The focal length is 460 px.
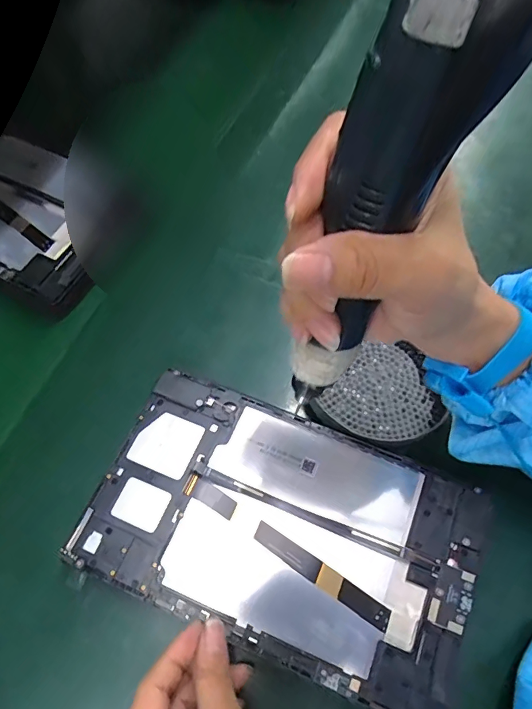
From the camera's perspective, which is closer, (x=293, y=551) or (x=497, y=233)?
(x=293, y=551)

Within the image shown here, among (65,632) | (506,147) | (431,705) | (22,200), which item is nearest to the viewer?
(431,705)

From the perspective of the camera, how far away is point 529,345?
243 millimetres

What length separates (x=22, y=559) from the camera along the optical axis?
284 mm

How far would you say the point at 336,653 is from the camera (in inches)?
9.59

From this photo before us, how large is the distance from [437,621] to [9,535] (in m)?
0.287

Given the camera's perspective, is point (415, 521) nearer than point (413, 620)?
No

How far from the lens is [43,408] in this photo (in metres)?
0.347

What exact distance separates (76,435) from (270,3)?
591mm

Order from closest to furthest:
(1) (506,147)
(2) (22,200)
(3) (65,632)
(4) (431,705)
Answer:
(4) (431,705)
(3) (65,632)
(2) (22,200)
(1) (506,147)

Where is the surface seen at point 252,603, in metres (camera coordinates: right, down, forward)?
(-0.008, 0.152, 0.255)

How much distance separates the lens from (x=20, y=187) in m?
0.441

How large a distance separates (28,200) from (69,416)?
0.716 ft

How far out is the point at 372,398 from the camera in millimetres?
354

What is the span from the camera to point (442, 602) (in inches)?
10.27

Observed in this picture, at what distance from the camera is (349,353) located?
0.768 feet

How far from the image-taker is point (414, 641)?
248mm

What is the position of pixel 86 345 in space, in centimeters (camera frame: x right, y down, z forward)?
(-14.8, -0.4, 37.3)

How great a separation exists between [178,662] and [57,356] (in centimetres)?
25.2

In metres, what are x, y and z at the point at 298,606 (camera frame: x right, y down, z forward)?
(0.020, 0.154, 0.257)

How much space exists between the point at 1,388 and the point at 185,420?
157 millimetres

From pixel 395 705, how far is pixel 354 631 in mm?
42

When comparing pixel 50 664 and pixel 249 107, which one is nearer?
pixel 50 664
